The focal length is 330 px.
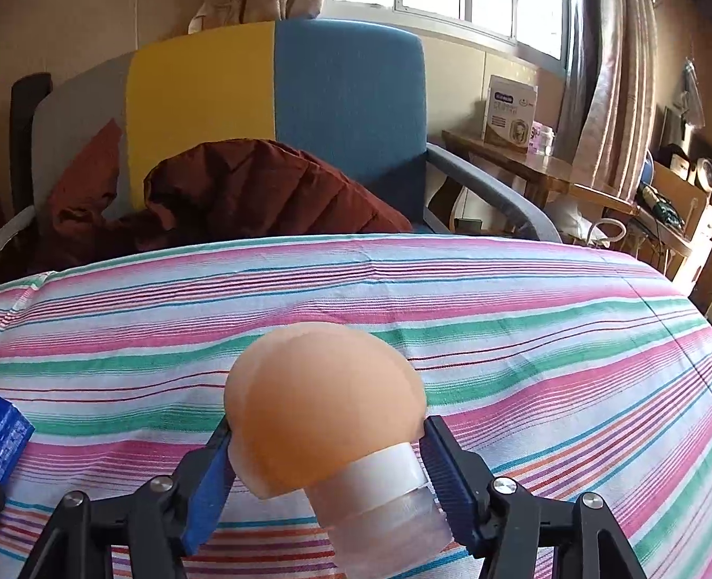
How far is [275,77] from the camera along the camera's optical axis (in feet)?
2.05

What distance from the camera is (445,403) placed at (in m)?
0.15

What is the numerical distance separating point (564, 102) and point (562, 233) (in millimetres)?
816

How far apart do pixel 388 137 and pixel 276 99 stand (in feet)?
0.92

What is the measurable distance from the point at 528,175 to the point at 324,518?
79.8 centimetres

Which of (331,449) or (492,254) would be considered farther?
(492,254)

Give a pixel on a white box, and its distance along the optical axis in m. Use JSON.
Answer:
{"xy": [511, 111], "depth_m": 0.811}

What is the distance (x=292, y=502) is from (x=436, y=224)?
2.732 ft

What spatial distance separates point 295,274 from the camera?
0.24 meters

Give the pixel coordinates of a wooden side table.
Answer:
(535, 161)

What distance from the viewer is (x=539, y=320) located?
0.711 feet

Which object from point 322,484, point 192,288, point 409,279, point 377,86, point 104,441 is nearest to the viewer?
point 322,484

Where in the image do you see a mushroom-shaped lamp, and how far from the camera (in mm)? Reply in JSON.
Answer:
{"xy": [329, 414], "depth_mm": 87}

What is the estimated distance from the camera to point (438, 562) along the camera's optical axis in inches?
3.46

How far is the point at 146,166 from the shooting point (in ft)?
2.07

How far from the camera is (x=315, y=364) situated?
97mm

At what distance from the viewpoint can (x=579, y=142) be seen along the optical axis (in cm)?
103.8

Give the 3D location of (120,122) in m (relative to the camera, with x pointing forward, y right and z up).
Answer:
(0.566, -0.561, 0.443)

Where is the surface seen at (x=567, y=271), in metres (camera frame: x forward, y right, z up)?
(0.288, 0.222, 0.026)

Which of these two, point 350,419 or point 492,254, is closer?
point 350,419
